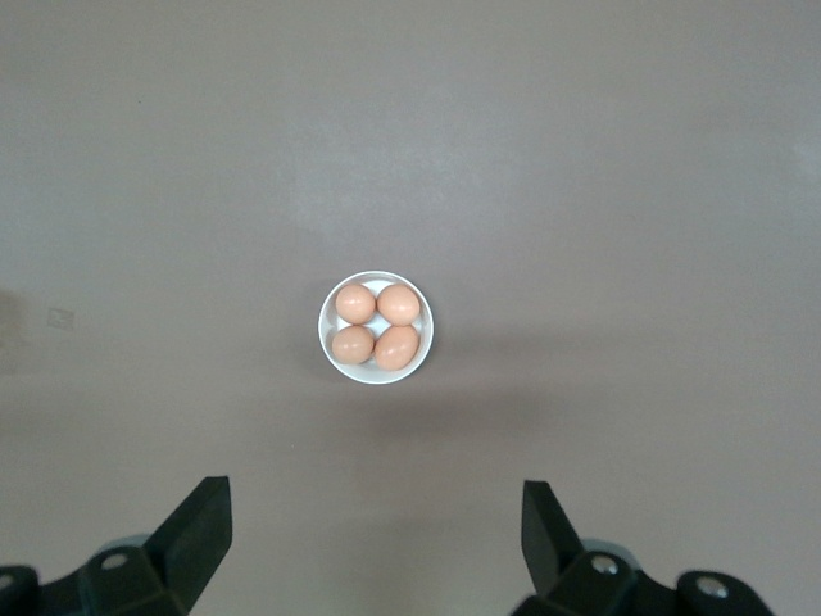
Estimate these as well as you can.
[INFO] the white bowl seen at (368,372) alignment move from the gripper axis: Left 34 millimetres; down 51 millimetres
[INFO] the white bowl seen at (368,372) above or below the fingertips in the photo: Above
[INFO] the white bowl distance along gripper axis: 370 millimetres
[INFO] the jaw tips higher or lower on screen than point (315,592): Higher
